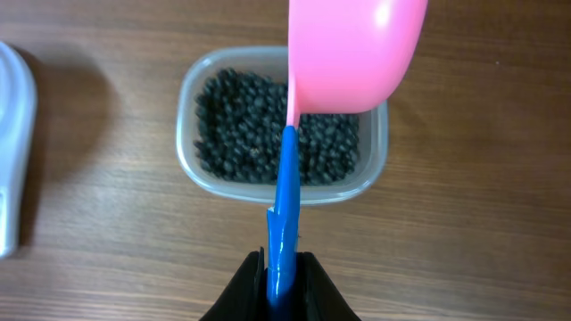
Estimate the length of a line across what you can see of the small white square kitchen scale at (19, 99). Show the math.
Real size ≈ 18.7 cm
Opposite edges: (18, 54), (18, 242)
Apparent size = 242 − 54 = 188 px
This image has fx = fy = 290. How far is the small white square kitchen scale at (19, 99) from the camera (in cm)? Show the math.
Depth = focal length × real size ÷ apparent size = 290 × 18.7 ÷ 188 = 28.8 cm
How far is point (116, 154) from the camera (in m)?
0.292
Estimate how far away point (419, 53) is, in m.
0.305
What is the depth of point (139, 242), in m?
0.279
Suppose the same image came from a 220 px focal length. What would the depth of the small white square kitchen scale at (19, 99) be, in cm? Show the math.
Depth = focal length × real size ÷ apparent size = 220 × 18.7 ÷ 188 = 21.9 cm
